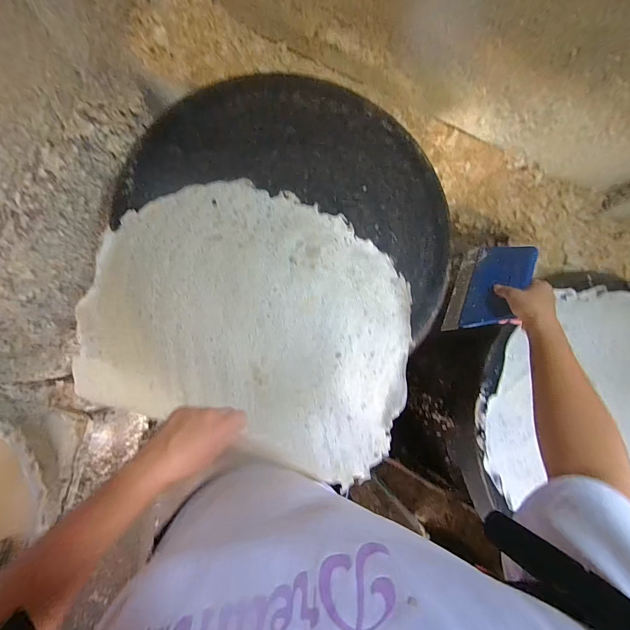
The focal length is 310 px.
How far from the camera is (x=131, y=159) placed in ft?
1.77

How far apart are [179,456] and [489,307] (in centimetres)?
51.2

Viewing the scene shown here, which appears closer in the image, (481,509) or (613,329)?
(481,509)

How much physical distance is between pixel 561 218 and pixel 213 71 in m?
0.91

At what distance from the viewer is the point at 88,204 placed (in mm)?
753

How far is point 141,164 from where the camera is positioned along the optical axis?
21.44 inches

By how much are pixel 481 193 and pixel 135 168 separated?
76.7cm

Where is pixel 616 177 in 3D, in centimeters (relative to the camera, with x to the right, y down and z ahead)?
(70.2, -31.9, 71.1)

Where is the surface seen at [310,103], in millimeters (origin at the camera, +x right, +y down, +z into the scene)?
(-8, -414, 598)

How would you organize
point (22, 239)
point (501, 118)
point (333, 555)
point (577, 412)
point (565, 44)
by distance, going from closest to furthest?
point (333, 555) < point (577, 412) < point (565, 44) < point (22, 239) < point (501, 118)

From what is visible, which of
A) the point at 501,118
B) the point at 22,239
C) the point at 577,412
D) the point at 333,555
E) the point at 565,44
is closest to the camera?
the point at 333,555

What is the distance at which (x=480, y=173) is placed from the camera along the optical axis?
2.498 feet

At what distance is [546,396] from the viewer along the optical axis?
1.252ft

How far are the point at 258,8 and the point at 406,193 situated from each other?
53.0 cm

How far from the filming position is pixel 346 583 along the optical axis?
0.646ft

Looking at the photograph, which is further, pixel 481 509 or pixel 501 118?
pixel 501 118

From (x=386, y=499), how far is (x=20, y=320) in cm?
96.2

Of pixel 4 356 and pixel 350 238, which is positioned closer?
pixel 350 238

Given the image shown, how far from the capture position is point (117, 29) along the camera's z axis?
2.119 feet

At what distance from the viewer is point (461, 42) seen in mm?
580

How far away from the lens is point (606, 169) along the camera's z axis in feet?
2.33

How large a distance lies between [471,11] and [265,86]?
38.2cm

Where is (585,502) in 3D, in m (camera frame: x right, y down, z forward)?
(0.213, 0.147, 0.240)
